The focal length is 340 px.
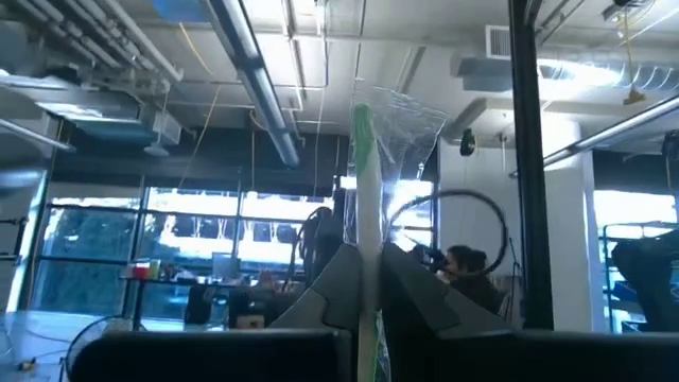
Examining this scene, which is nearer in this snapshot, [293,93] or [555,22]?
[555,22]

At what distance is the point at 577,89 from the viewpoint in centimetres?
333.2

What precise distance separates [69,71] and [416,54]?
3316mm

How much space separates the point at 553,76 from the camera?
109.13 inches

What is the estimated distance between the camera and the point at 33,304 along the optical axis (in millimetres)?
4268

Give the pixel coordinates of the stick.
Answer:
(364, 181)

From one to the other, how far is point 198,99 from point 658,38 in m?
4.46

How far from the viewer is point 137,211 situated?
4.55 meters

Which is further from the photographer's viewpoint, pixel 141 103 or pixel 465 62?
pixel 141 103

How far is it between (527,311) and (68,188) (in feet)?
18.73

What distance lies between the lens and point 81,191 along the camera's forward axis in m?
4.61

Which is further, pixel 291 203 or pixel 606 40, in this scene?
pixel 291 203

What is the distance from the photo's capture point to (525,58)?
64.7cm

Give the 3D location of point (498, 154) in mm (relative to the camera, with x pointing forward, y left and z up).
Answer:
(4564, -2086, 532)

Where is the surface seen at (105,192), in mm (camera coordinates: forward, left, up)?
(4610, 3200, 23)

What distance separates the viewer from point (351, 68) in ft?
11.55

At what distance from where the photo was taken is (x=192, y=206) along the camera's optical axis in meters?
4.59

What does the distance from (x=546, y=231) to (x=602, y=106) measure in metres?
3.89
